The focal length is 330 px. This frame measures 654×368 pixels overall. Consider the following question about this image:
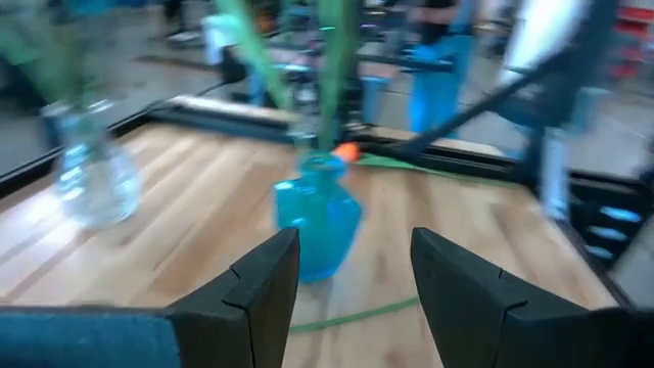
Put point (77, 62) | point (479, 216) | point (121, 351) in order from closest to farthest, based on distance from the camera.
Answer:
point (121, 351), point (77, 62), point (479, 216)

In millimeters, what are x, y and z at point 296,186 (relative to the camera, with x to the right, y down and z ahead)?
(-30, -1, 306)

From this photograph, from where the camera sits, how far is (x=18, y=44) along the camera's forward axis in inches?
10.92

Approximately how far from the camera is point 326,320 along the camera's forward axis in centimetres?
30.3

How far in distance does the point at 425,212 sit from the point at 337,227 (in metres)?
0.229

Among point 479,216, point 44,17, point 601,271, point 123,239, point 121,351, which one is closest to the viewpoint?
point 121,351

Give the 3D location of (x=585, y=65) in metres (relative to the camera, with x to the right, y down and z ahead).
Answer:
(0.384, -0.182, 0.491)

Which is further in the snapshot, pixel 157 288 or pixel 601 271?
pixel 601 271

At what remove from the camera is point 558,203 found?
52.2 centimetres

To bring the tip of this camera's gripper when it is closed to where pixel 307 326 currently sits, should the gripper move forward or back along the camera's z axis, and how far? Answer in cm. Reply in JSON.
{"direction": "forward", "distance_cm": 18.6}

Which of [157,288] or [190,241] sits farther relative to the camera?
[190,241]

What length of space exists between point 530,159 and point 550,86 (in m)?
0.129

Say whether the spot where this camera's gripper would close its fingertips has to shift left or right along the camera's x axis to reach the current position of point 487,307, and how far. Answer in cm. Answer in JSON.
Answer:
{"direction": "right", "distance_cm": 2.1}

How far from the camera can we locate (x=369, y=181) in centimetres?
54.8

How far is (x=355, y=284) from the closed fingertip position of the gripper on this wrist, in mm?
251

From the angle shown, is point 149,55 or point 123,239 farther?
point 149,55

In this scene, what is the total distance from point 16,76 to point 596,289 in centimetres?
376.8

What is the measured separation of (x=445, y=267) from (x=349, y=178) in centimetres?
47.1

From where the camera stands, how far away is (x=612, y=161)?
2977 mm

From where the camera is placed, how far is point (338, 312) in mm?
313

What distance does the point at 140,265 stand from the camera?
1.094ft

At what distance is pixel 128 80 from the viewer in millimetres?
3697

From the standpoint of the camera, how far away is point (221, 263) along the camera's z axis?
35.0cm

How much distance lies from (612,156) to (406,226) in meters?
3.646

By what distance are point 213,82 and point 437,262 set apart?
4.241 m

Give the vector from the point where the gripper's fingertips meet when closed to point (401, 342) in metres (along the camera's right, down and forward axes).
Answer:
(0.054, 0.119, 0.183)

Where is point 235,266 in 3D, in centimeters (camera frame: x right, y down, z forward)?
(-2.1, 1.8, 7.5)
